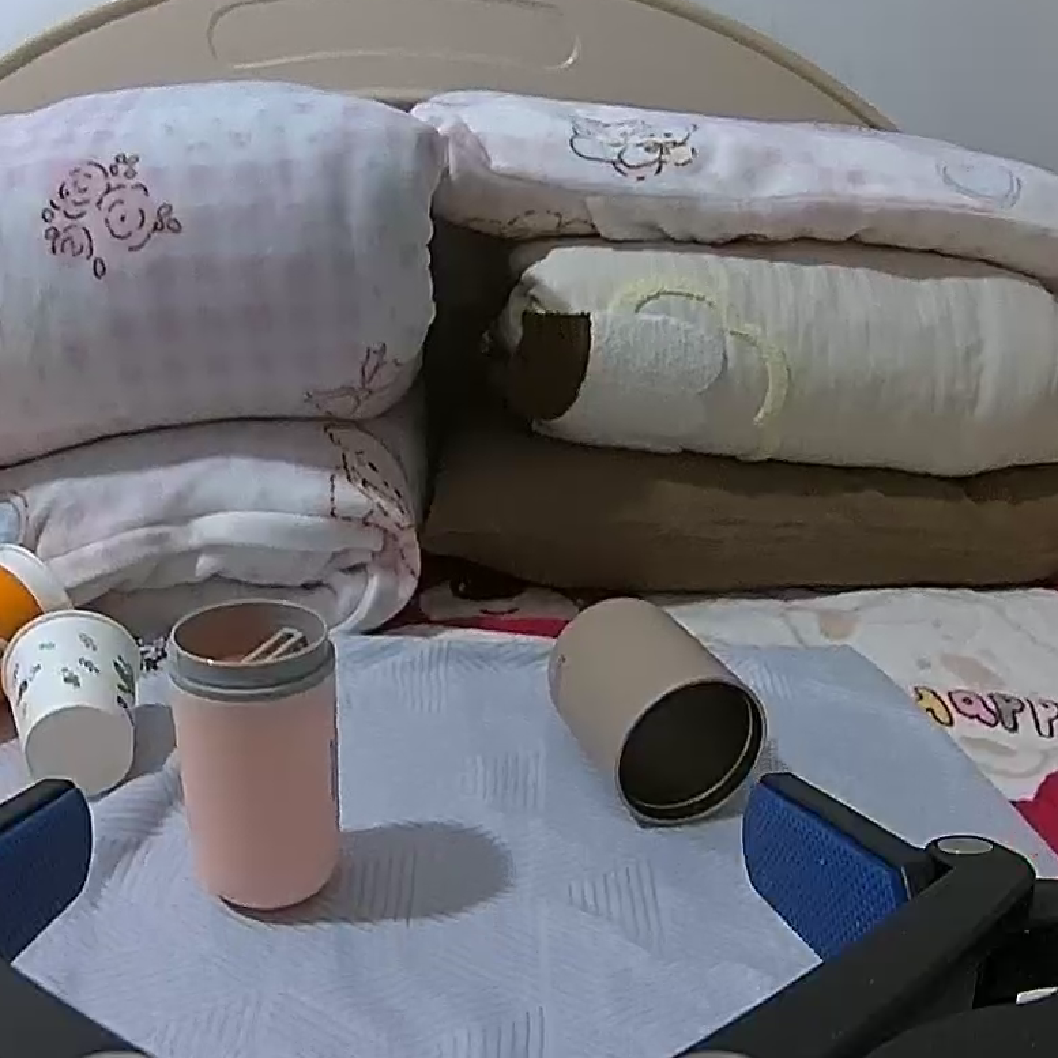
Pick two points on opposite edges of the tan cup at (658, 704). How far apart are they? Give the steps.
True size ≈ 7.2 cm
Endpoints: (594, 768), (711, 652)
Size in the image = √((711 − 594)² + (768 − 652)²) = 165 px
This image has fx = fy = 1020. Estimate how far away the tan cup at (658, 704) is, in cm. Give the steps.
Depth = focal length × true size ÷ size in the image = 1020 × 7.2 ÷ 165 = 44.5 cm
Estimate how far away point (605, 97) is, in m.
0.991
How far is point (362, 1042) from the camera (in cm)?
31.7
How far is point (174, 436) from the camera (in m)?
0.608
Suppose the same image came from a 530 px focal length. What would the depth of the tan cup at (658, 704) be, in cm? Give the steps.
Depth = focal length × true size ÷ size in the image = 530 × 7.2 ÷ 165 = 23.1 cm
